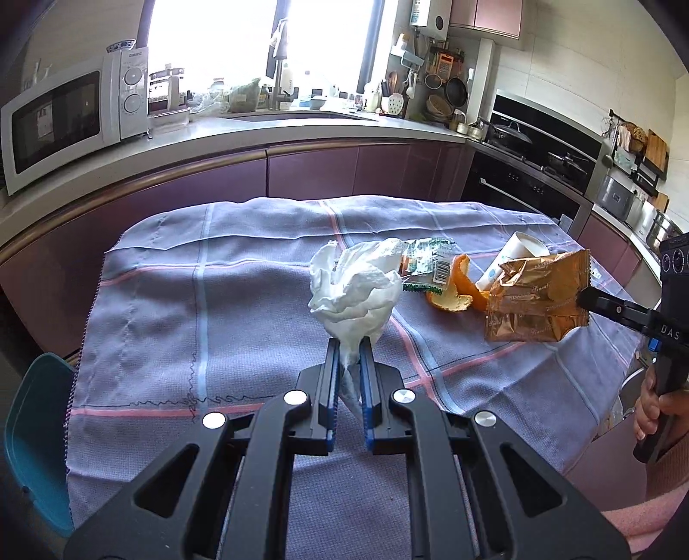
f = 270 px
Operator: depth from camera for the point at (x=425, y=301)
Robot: 26.7 centimetres.
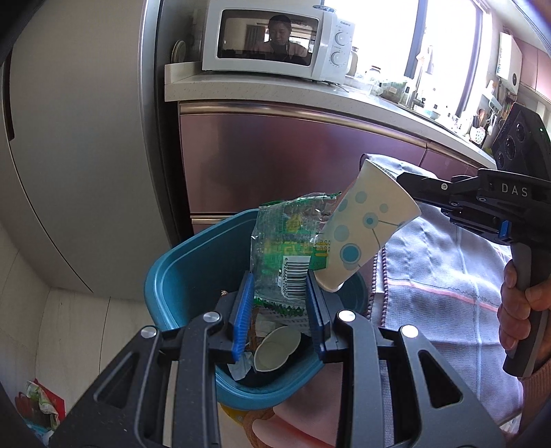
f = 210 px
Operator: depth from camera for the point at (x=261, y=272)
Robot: 12.6 centimetres.
